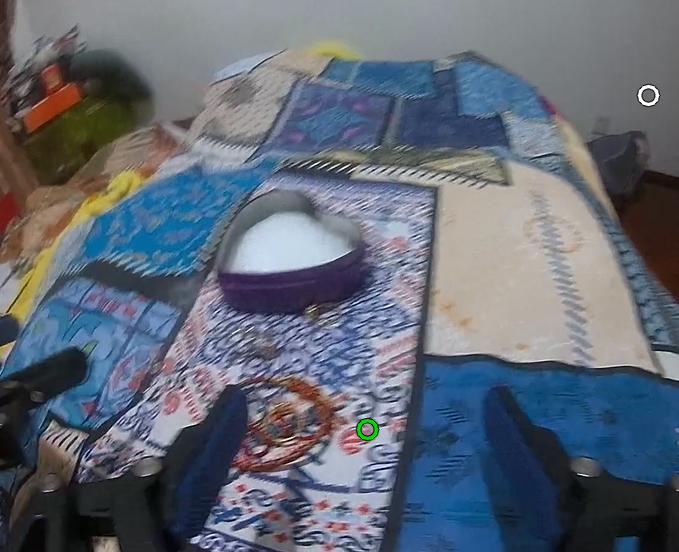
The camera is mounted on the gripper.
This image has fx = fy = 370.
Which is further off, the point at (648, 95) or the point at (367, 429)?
Looks like the point at (648, 95).
